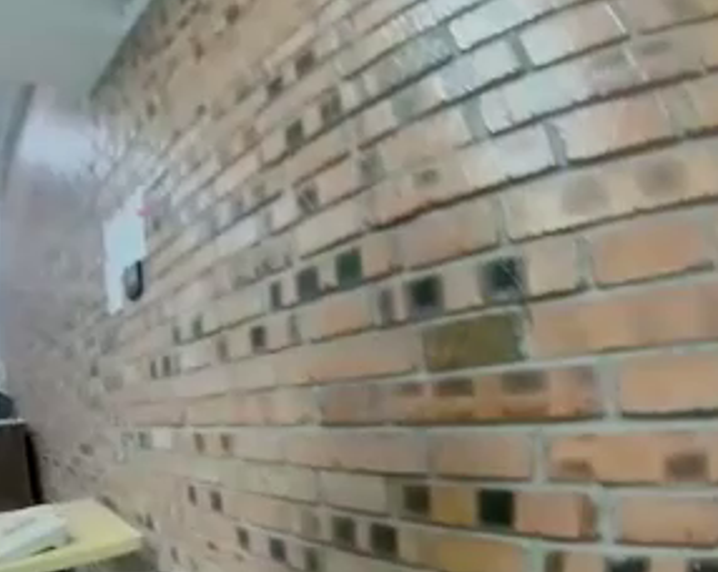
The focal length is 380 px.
Where along the depth axis is the surface at column 94, row 530, counting from the camera (cm)? A rough figure will do. Answer in a sentence.
The estimated depth of the surface at column 94, row 530 from the camera is 73 cm.
distance camera the surface at column 525, row 244
Give it in cm. A rough figure will do. Answer in a sentence.
The z-distance from the camera to the surface at column 525, row 244 is 41 cm.
Tell me which of the surface at column 548, row 269 and the surface at column 109, row 164 is more distant from the lens. Answer in a sentence.
Of the surface at column 548, row 269 and the surface at column 109, row 164, the one with the larger depth is the surface at column 109, row 164.
Depth reading at the surface at column 214, row 477 (cm)? A rough figure will do. Answer in a sentence.
The image puts the surface at column 214, row 477 at a depth of 65 cm.
